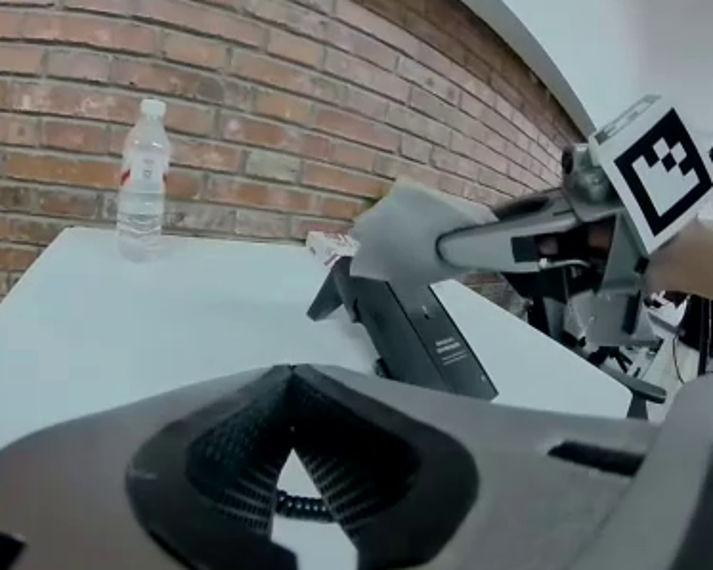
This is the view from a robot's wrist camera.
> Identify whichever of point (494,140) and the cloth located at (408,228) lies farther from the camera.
Point (494,140).
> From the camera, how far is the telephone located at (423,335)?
29.9 centimetres.
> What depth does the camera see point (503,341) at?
48.0 centimetres.
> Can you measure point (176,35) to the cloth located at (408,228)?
47.6 centimetres.
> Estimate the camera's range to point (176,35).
29.3 centimetres.
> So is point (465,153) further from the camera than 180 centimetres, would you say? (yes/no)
No.
